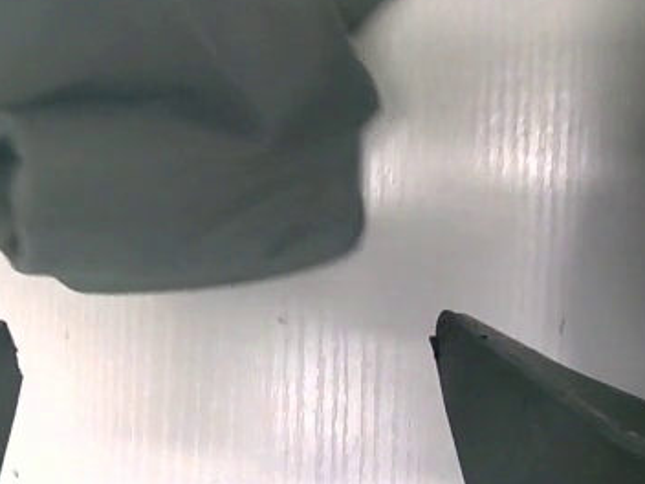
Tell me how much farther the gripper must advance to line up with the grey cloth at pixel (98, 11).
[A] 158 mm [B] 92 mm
[B] 92 mm
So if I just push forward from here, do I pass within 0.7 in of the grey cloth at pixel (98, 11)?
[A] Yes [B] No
[B] No
